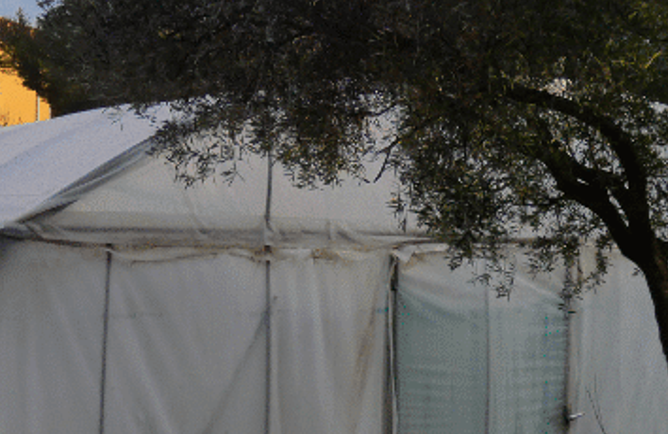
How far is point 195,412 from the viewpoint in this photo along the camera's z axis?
7.73 metres

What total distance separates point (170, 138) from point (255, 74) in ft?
3.17

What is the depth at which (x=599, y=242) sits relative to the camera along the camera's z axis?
25.0ft

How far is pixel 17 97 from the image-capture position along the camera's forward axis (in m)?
47.2

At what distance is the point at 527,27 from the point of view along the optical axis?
5384 millimetres

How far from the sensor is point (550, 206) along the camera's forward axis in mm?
7119

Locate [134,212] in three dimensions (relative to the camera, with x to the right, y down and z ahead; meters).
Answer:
(-1.18, -0.03, 7.53)

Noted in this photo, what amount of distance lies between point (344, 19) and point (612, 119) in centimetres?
202

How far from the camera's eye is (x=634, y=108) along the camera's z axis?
6810 millimetres

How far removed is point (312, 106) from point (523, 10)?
0.99 metres

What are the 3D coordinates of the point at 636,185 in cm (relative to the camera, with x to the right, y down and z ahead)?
(157, -16, 681)

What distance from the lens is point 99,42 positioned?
5.73 m

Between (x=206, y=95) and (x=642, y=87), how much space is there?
7.29 feet

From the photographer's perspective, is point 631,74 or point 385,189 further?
point 385,189

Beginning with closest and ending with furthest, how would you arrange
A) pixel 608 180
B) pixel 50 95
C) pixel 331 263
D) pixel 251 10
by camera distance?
pixel 251 10 → pixel 608 180 → pixel 331 263 → pixel 50 95

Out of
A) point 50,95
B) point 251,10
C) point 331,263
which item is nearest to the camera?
point 251,10

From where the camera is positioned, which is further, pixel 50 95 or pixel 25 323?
pixel 50 95

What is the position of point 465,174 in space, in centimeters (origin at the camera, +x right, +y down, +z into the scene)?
(66, -21, 652)

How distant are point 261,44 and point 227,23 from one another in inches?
7.2

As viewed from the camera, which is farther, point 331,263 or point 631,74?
point 331,263

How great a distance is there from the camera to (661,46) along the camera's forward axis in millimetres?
5803

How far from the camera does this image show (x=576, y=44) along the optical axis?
5484 mm

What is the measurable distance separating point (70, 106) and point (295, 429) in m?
24.6
